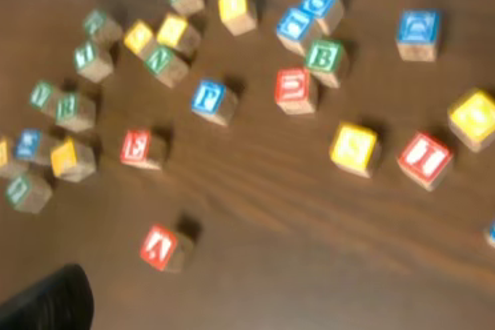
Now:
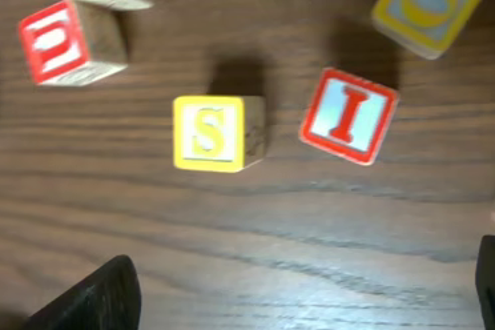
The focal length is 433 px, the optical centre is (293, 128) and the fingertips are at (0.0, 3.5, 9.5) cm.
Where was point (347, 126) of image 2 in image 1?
[422, 163]
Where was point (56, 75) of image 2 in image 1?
[287, 101]
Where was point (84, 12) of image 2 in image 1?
[310, 79]
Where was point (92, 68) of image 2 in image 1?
[302, 105]
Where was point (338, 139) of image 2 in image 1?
[416, 167]
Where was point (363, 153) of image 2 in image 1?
[427, 177]
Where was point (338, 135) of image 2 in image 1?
[417, 166]
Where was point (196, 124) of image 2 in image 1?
[348, 139]
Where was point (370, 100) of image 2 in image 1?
[437, 153]
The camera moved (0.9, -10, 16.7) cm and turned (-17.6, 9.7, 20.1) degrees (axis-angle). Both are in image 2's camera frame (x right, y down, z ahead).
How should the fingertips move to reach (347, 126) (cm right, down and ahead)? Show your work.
Match in image 1: (422, 163)
Lens distortion: small
With the camera's turn undone = (422, 163) rotated by (17.6, -9.7, -20.1) degrees = (330, -3)
Parallax in y = -3 - 126 = -129 px
Pixels from centre = -3 - 128 = -131 px
Depth = (focal length × move down - pixels from centre × move ahead) / parallax = (433 × (-10) - (-131) × 16.7) / (-129) = (-4330 - (-2187.7)) / (-129) = -2142.3 / (-129) = 16.6 cm
Right of the camera = (x - centre x) × depth / focal length = (347 - 293) × 16.6 / 433 = 2.1 cm
Down from the camera = (y - centre y) × depth / focal length = (126 - 128) × 16.6 / 433 = -0.1 cm
Offset = (right, down, depth) - fingertips = (2.1, -0.1, 16.6) - (0.0, 3.5, 9.5) = (2.1, -3.6, 7.1) cm
Would the fingertips close on that exact spot? no
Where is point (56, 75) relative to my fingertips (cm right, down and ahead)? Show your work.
Match in image 1: (287, 101)
Lens distortion: small
With the camera's turn undone = (287, 101) rotated by (17.6, -9.7, -20.1) degrees = (176, -21)
Parallax in x = 176 - 56 = 120 px
Pixels from centre = 176 - 293 = -117 px
Depth = (focal length × move right - pixels from centre × move ahead) / parallax = (433 × 0.9 - (-117) × 16.7) / 120 = (389.7 - (-1953.9)) / 120 = 2343.6 / 120 = 19.5 cm
Right of the camera = (x - centre x) × depth / focal length = (56 - 293) × 19.5 / 433 = -10.7 cm
Down from the camera = (y - centre y) × depth / focal length = (75 - 128) × 19.5 / 433 = -2.4 cm
Offset = (right, down, depth) - fingertips = (-10.7, -2.4, 19.5) - (0.0, 3.5, 9.5) = (-10.7, -5.9, 10.0) cm
Would the fingertips close on that exact spot? no
